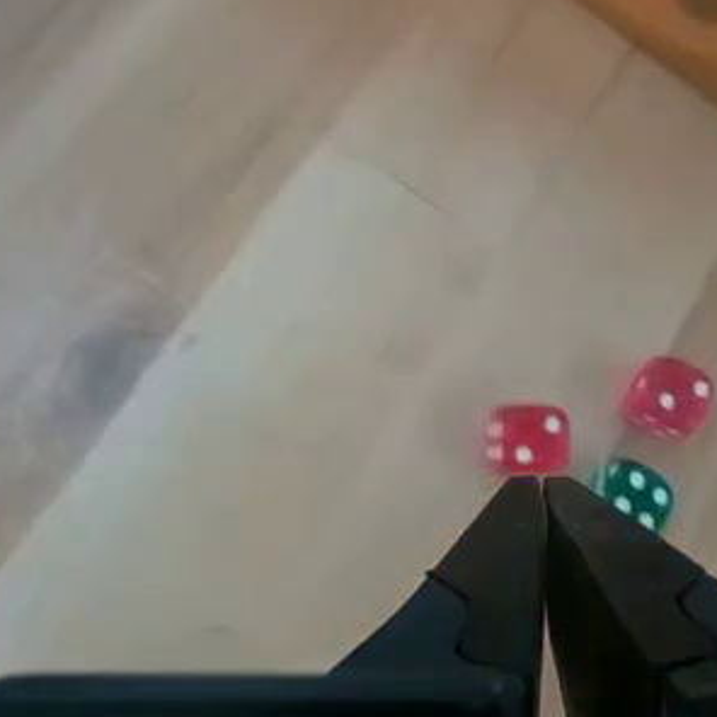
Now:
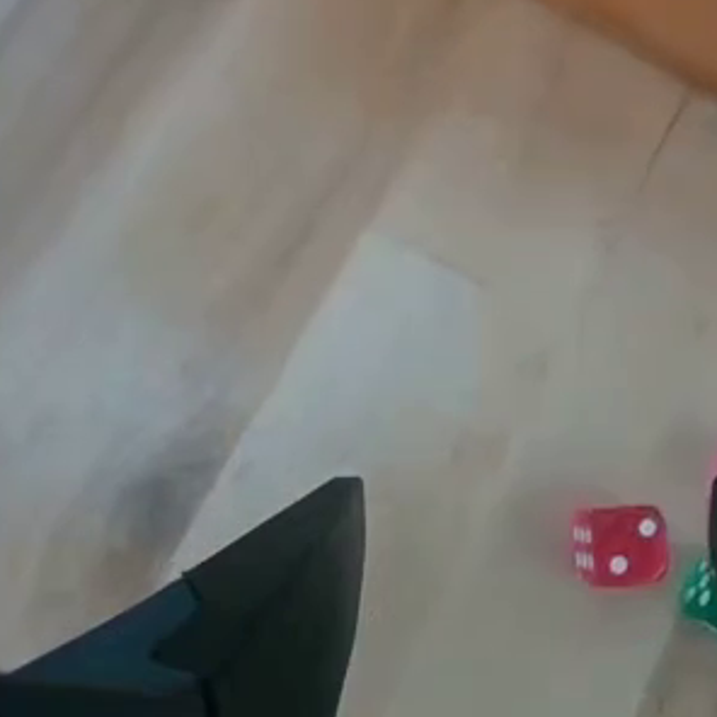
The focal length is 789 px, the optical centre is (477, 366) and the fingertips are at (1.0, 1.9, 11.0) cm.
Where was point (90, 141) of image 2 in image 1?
[69, 28]
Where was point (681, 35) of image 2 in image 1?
out of view
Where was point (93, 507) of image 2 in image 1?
[43, 362]
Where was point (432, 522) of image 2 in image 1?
[359, 406]
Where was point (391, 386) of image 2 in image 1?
[333, 283]
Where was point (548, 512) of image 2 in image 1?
[465, 408]
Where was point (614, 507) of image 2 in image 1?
[523, 406]
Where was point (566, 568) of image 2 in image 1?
[477, 457]
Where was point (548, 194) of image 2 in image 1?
[495, 127]
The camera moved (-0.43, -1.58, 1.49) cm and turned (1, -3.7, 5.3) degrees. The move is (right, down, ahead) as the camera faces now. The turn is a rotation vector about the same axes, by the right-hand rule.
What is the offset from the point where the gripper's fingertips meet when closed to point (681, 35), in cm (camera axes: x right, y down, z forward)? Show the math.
In image 1: out of view, so can't triangulate
Depth ≈ 15.5 cm
Right of the camera = (x − centre x) × depth ÷ focal length = (681 − 477) × 15.5 ÷ 789 = 4.0 cm
Down from the camera = (y − centre y) × depth ÷ focal length = (35 − 366) × 15.5 ÷ 789 = -6.5 cm
From the fingertips = (right, down, depth) − fingertips = (4.0, -6.5, 15.5) − (1.0, 1.9, 11.0) = (3.0, -8.4, 4.5) cm
Would closing now pinch that exact spot? no
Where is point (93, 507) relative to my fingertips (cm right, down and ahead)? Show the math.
In image 1: (43, 362)
Lens distortion: small
Without the rotation = (43, 362) rotated by (-1, 3.7, -5.3) degrees = (109, 412)
Parallax in y = 412 − 507 = -95 px
Pixels from centre = 412 − 366 = 46 px
Depth = (focal length × move down − pixels from centre × move ahead) ÷ parallax = (789 × (-1.58) − 46 × 1.49) ÷ (-95) = (-1246.62 − 68.54) ÷ (-95) = -1315.16 ÷ (-95) = 13.8 cm
Right of the camera = (x − centre x) × depth ÷ focal length = (93 − 477) × 13.8 ÷ 789 = -6.7 cm
Down from the camera = (y − centre y) × depth ÷ focal length = (507 − 366) × 13.8 ÷ 789 = 2.5 cm
From the fingertips = (right, down, depth) − fingertips = (-6.7, 2.5, 13.8) − (1.0, 1.9, 11.0) = (-7.7, 0.6, 2.8) cm
Would closing now pinch that exact spot? no
